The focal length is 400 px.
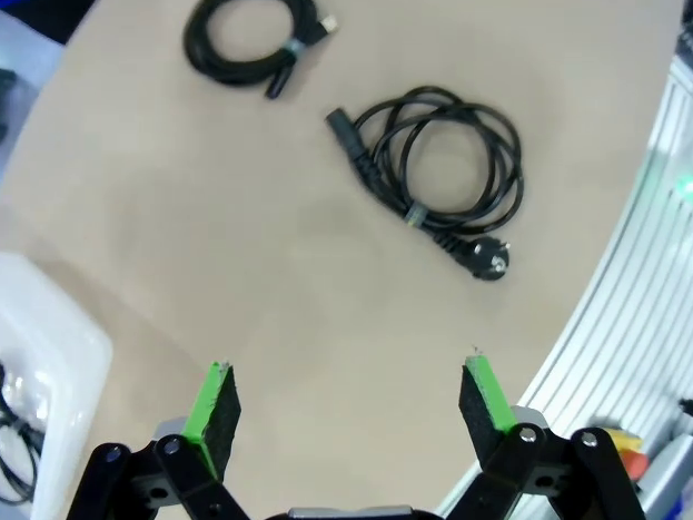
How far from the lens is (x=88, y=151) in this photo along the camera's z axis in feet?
1.10

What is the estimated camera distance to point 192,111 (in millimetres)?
333

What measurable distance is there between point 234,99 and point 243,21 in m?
0.08

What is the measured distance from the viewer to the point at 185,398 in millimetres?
347

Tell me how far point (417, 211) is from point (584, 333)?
34.9 cm

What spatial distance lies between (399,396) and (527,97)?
0.30 metres

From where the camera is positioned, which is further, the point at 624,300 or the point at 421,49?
the point at 624,300

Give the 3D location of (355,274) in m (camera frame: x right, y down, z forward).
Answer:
(0.007, 0.012, 0.337)

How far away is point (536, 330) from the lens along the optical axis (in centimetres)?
33.7

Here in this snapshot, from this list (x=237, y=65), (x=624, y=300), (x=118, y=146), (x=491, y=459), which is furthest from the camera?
(x=624, y=300)

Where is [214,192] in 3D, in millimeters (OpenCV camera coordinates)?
(-115, -59, 336)

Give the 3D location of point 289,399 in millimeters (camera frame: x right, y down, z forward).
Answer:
(-51, 124, 345)

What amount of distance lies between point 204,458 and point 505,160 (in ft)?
1.07

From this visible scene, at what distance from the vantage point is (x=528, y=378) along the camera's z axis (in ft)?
1.11

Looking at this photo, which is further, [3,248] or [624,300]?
[624,300]

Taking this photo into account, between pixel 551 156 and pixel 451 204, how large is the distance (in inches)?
4.31

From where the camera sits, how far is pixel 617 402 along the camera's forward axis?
19.31 inches

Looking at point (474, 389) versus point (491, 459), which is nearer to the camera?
point (491, 459)

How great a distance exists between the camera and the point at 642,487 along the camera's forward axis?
465 millimetres

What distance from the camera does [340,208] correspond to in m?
0.34

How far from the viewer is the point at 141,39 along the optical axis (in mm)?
330

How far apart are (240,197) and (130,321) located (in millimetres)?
160

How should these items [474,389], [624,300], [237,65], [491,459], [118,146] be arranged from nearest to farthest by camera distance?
[491,459], [474,389], [237,65], [118,146], [624,300]
